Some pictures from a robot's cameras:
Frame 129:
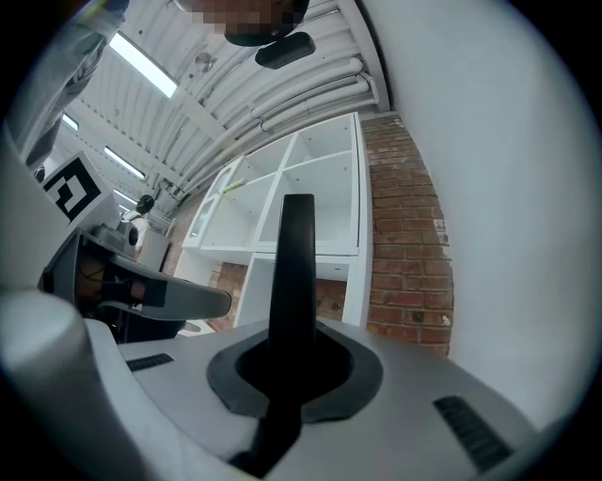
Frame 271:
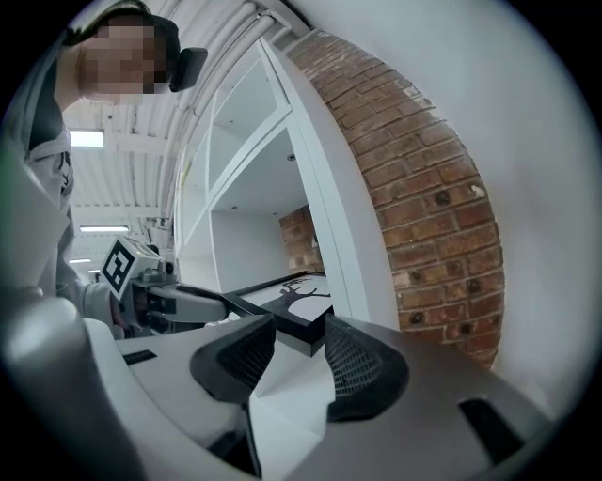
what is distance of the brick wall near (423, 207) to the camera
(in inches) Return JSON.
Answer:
{"estimate_in": 11.5}
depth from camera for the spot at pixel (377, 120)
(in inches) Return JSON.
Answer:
{"estimate_in": 13.1}
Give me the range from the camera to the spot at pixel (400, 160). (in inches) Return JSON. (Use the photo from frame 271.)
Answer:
{"estimate_in": 12.4}
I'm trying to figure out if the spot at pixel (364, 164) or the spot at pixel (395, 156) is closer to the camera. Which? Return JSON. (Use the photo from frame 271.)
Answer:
{"estimate": "spot at pixel (395, 156)"}
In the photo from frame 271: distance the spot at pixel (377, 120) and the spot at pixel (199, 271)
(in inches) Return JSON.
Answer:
{"estimate_in": 45.4}
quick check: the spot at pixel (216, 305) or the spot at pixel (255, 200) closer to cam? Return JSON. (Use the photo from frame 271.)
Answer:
{"estimate": "spot at pixel (216, 305)"}
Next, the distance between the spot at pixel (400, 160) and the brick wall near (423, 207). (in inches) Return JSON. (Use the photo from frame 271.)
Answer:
{"estimate_in": 5.8}
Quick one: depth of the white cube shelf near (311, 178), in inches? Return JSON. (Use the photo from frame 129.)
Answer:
{"estimate_in": 20.0}
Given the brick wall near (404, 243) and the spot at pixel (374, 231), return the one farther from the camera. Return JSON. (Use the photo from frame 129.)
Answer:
{"estimate": "spot at pixel (374, 231)"}
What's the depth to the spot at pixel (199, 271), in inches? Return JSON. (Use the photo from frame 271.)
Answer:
{"estimate_in": 31.1}
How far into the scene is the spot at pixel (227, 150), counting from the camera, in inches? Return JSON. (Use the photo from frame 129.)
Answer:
{"estimate_in": 56.3}
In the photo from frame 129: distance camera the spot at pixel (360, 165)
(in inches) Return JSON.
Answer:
{"estimate_in": 13.2}
